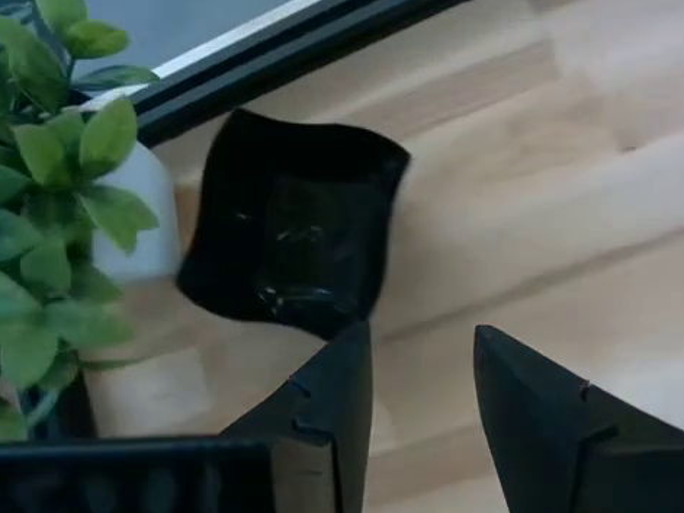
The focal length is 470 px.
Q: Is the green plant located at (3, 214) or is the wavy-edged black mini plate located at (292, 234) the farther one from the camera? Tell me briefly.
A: That would be the wavy-edged black mini plate.
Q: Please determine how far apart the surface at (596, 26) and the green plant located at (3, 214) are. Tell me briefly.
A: Looks like 233 millimetres.
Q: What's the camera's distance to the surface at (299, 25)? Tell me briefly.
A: 221 millimetres or so.
